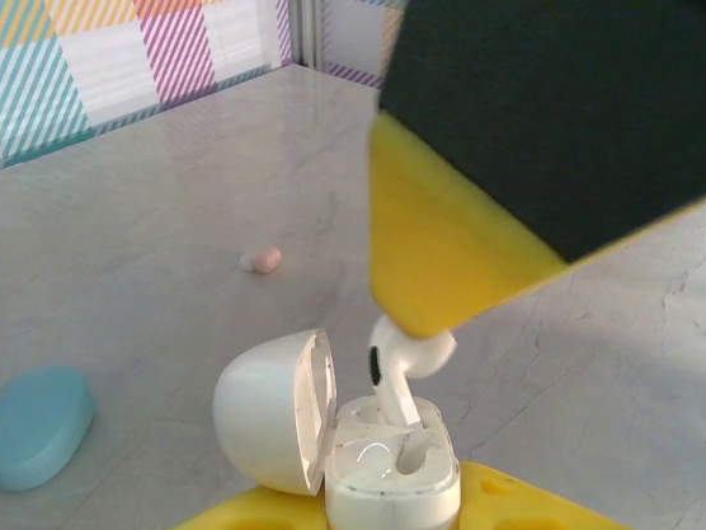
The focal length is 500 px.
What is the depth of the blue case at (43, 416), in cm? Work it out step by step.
Real span ≈ 5.7 cm
Edge pixels: (43, 367), (43, 483)
Span in the image = 483 - 367 = 116 px
Depth = focal length × real span / span in the image = 500 × 5.7 / 116 = 24.6 cm
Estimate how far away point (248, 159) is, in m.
0.473
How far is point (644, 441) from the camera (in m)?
0.272
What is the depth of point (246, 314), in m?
0.321
